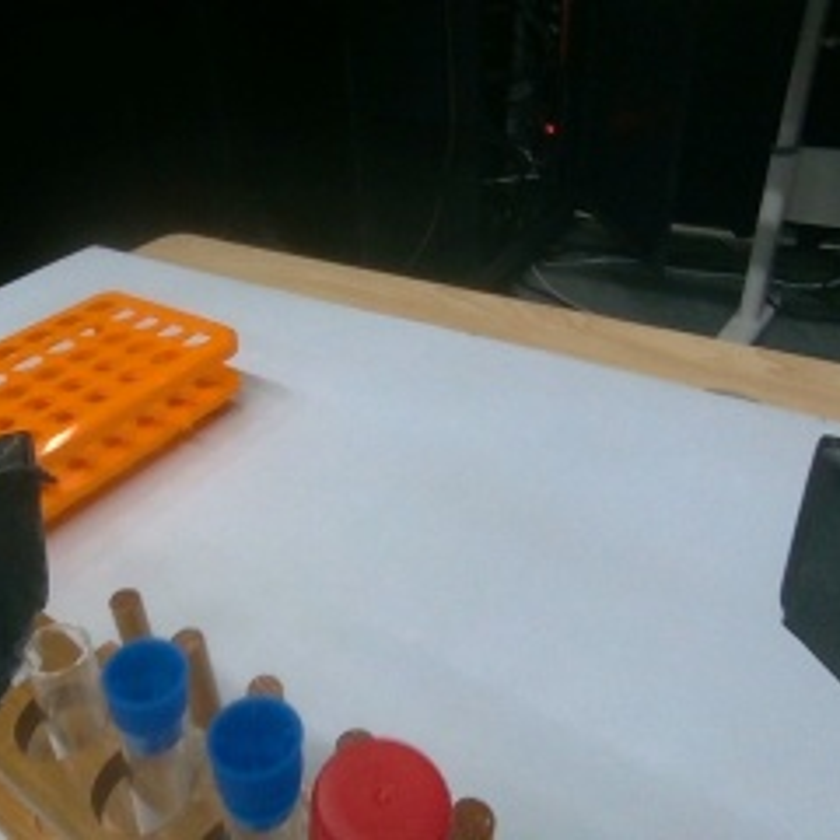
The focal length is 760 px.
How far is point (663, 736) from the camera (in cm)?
25.3
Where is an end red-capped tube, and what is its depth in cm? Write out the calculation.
Location: (379, 796)
Edges: (313, 789), (446, 789)
Apparent size = 446 − 313 = 133 px
Physical size ≈ 2.0 cm
Depth = focal length × physical size ÷ apparent size = 760 × 2.0 ÷ 133 = 11.4 cm
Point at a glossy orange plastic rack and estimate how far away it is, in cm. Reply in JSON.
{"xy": [110, 376], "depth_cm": 39.9}
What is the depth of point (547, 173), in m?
1.978
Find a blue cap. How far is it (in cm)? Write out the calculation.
Location: (257, 733)
Edges: (211, 763), (302, 763)
Apparent size = 302 − 211 = 91 px
Physical size ≈ 1.5 cm
Depth = focal length × physical size ÷ apparent size = 760 × 1.5 ÷ 91 = 12.5 cm
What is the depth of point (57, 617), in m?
0.325
